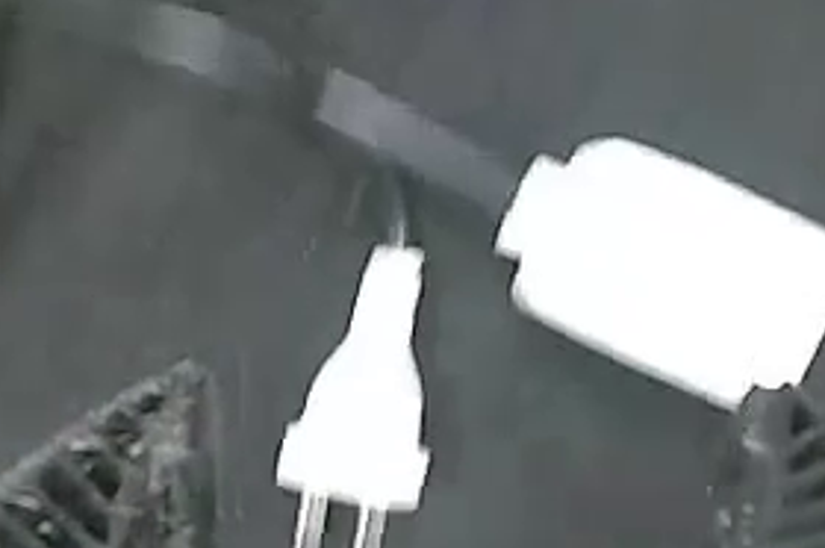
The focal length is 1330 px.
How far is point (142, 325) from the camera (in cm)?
23.0
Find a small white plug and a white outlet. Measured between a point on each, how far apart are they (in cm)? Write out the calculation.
Small white plug: pixel (357, 411), depth: about 23.5 cm
White outlet: pixel (676, 266), depth: about 23.2 cm
Difference in the image plane: about 6.1 cm
Depth difference = 23.5 - 23.2 = 0.3 cm
Straight-line distance = sqrt(difference in the image plane^2 + depth difference^2) = sqrt(6.1^2 + 0.3^2) = 6.1 cm
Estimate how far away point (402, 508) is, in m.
0.238
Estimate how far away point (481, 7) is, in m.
0.235
